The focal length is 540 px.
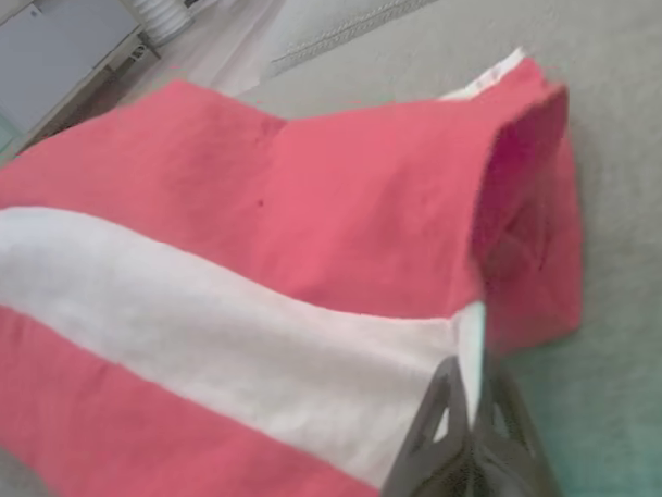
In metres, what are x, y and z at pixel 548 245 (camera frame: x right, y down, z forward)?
(0.050, -0.002, 0.119)

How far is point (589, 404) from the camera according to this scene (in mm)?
94

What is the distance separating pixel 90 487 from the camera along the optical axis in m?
0.139

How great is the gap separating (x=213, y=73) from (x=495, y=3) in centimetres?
222.7

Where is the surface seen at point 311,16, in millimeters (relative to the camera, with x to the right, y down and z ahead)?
(-15, -231, 598)

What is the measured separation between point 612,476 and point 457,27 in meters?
0.231

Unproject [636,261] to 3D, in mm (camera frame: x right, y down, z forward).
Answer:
(67, 2, 108)

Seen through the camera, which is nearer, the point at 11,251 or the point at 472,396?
the point at 472,396

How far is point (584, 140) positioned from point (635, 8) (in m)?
0.073

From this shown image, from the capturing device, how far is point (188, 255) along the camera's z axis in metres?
0.161

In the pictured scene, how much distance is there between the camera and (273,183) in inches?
7.09

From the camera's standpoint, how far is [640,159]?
0.127 m

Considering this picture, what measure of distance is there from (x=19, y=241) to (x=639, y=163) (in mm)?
187

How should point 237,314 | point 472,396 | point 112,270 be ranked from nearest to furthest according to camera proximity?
point 472,396
point 237,314
point 112,270

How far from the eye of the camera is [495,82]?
175 mm

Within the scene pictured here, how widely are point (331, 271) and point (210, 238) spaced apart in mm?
47

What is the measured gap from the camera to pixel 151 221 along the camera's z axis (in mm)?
177

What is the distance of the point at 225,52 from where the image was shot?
2516 millimetres

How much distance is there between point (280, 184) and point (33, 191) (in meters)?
0.106

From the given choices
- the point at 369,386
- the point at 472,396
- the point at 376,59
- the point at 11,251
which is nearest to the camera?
the point at 472,396

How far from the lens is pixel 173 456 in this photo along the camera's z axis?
0.129 m

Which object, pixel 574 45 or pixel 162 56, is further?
pixel 162 56

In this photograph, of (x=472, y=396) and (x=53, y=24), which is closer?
(x=472, y=396)
